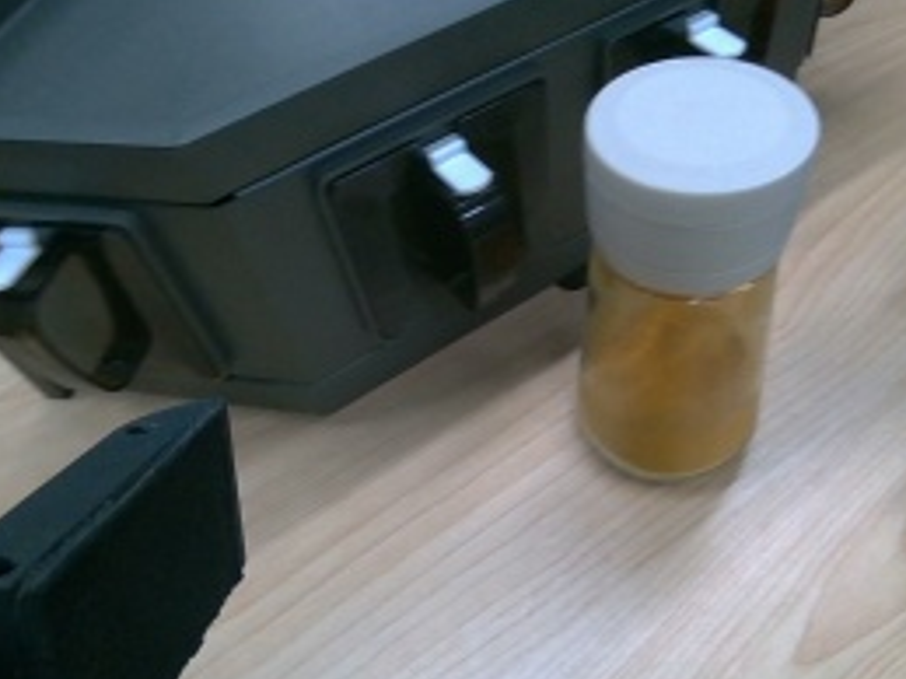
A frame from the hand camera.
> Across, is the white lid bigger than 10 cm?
No.
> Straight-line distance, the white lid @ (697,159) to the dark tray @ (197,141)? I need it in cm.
12.2 cm.
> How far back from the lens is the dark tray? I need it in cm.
18.9 cm.
